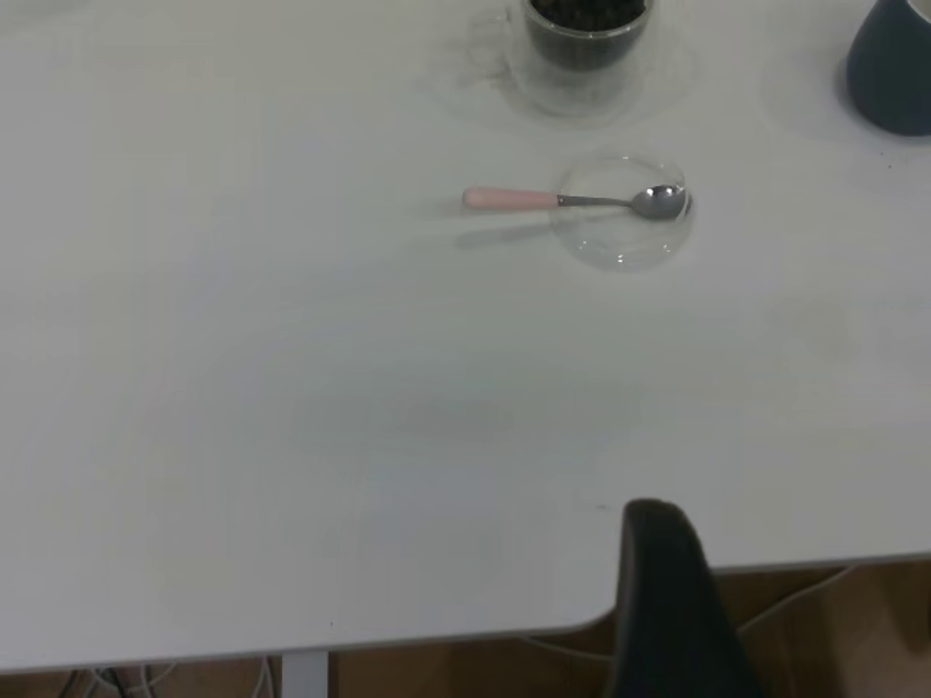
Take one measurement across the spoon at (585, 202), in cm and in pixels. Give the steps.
Real size: about 14.0 cm
Edges: (463, 202), (687, 202)
Size in the image = 687 - 463 = 224 px
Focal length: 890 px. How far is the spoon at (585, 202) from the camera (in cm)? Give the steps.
Depth = focal length * real size / size in the image = 890 * 14.0 / 224 = 55.6 cm
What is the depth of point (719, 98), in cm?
60.3
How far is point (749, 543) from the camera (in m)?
0.47
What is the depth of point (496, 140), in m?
0.59
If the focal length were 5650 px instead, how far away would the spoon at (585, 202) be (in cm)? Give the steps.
Depth = focal length * real size / size in the image = 5650 * 14.0 / 224 = 353.1 cm
